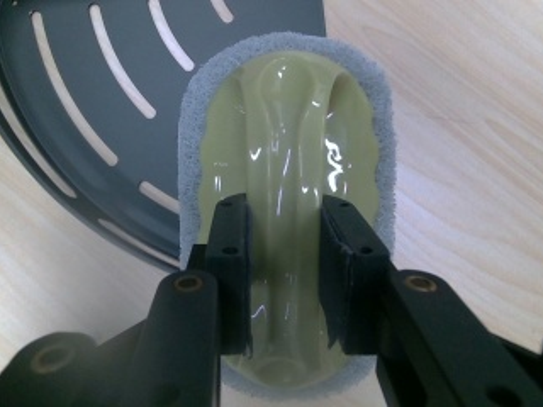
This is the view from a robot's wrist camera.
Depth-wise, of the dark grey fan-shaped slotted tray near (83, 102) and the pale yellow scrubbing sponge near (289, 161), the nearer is the pale yellow scrubbing sponge.
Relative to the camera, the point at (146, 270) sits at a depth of two hundred forty-three millimetres.
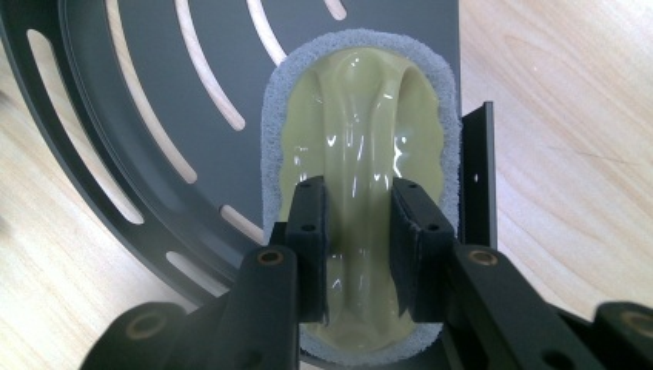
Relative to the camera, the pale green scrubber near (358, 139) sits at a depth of ninety-six millimetres.
